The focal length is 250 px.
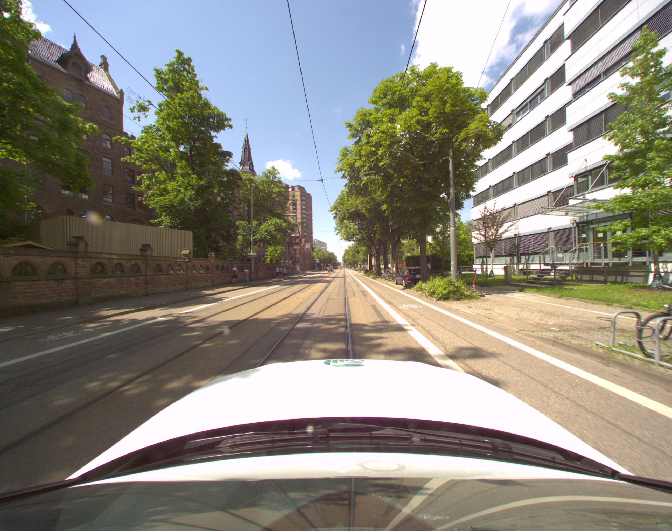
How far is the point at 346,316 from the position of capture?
776cm

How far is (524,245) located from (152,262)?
30.4m

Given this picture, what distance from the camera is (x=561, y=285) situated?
1308 centimetres

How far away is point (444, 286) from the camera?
438 inches

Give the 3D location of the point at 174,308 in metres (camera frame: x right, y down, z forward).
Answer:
(-6.99, 1.84, 10.57)

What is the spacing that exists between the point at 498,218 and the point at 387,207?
46.0ft

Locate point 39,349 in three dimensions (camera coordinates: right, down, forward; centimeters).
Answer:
(-619, 173, 517)

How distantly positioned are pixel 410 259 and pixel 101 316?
35.1m

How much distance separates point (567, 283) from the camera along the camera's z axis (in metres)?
14.2

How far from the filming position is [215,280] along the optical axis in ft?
69.5

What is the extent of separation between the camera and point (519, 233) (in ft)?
79.3

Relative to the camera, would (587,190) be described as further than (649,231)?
Yes

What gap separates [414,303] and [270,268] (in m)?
31.0

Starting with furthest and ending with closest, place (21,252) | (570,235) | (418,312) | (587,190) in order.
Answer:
(570,235) > (587,190) > (21,252) > (418,312)

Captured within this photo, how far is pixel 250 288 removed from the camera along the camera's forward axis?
20.1 metres

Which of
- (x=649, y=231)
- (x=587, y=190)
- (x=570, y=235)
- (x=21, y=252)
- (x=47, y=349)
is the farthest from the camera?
(x=570, y=235)

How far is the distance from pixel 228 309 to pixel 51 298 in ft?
21.8

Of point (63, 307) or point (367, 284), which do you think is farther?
point (367, 284)

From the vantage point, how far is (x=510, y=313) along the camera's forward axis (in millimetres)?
7687

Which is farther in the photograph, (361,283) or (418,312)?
(361,283)

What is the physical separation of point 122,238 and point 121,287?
6.01 m

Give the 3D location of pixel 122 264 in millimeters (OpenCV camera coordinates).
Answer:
(-10864, 4, 12516)

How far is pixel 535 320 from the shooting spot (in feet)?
22.2
